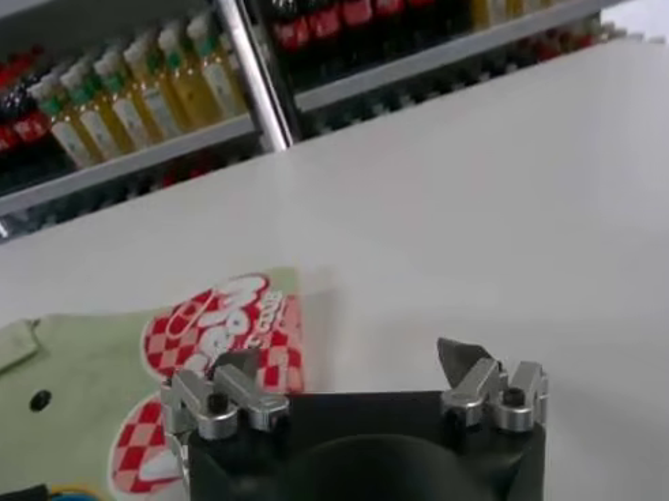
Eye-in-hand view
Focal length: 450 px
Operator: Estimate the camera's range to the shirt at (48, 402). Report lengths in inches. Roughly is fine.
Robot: 13 inches.
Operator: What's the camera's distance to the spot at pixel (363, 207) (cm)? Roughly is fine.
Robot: 42 centimetres.
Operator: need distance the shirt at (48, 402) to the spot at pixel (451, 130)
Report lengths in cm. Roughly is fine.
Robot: 44 centimetres.
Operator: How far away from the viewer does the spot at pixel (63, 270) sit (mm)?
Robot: 494 millimetres.
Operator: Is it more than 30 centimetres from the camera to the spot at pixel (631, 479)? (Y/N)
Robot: N.
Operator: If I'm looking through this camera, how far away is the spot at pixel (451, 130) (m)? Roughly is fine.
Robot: 0.49 metres.
